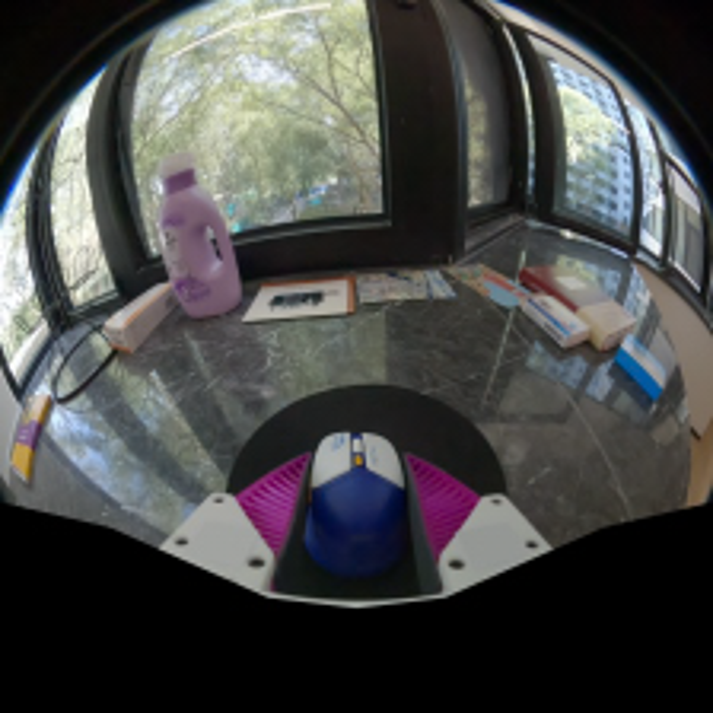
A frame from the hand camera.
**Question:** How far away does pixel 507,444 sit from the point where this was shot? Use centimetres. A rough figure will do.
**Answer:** ~21 centimetres

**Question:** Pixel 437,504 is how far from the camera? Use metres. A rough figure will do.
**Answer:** ~0.10 metres

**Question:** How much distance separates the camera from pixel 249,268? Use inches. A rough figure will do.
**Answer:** ~18 inches

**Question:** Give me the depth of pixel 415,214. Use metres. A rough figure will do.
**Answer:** ~0.42 metres

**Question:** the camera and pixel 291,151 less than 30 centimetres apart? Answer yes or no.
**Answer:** no

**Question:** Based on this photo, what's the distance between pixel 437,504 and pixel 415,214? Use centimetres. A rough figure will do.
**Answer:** ~44 centimetres

